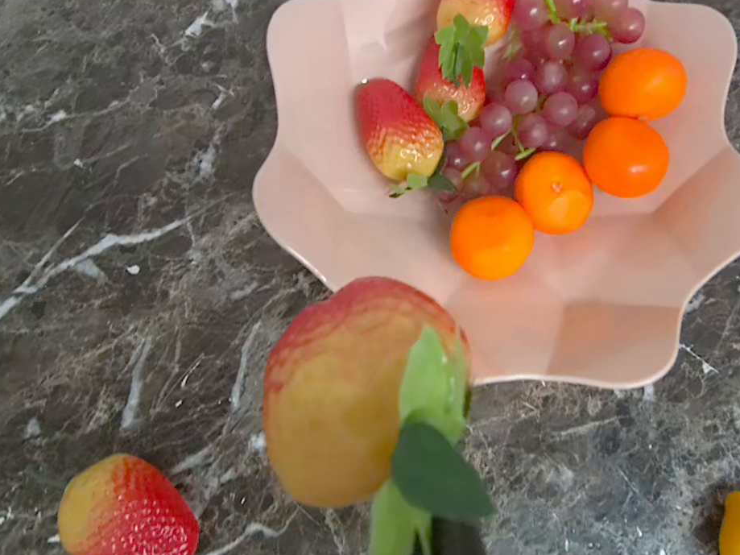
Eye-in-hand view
* **the pink fruit bowl at x=581, y=320 to the outer strawberry at x=398, y=132 dist:** 126mm.
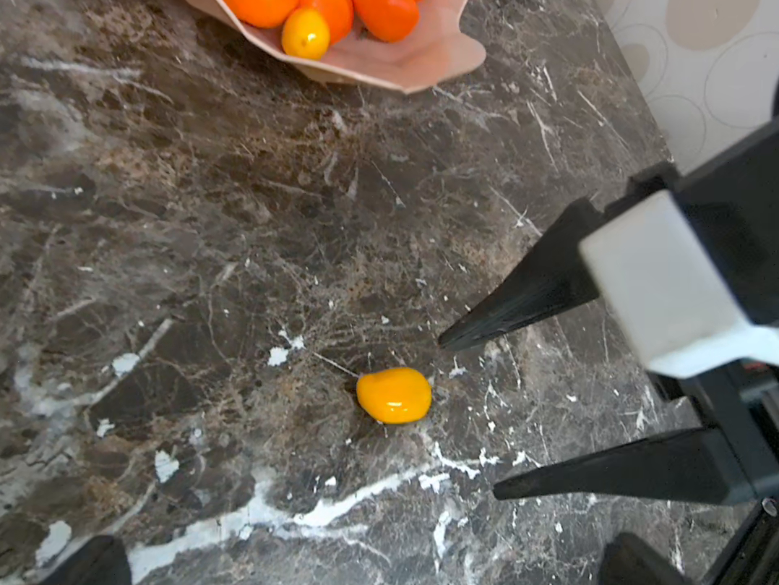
* **the pale pink fruit bowl at x=436, y=54 to the small oval yellow fruit at x=393, y=394 dist:** 196mm.
